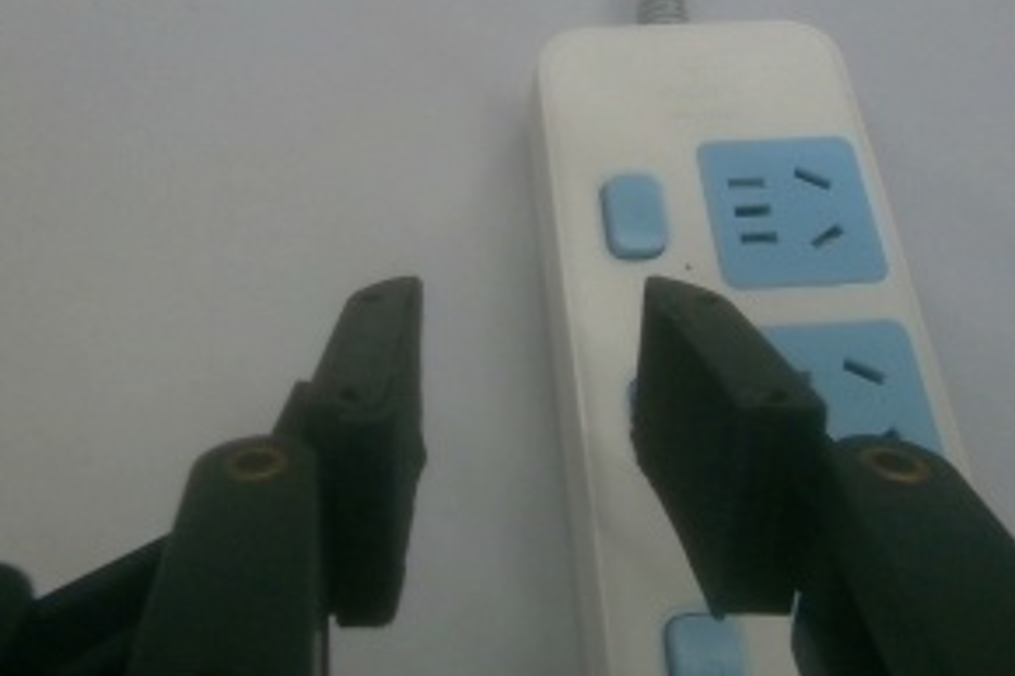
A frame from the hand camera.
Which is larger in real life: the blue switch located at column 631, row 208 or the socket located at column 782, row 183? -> The socket.
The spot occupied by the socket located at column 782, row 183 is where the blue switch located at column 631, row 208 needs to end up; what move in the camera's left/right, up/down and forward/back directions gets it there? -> 33 millimeters right, 6 millimeters up and 4 millimeters forward.
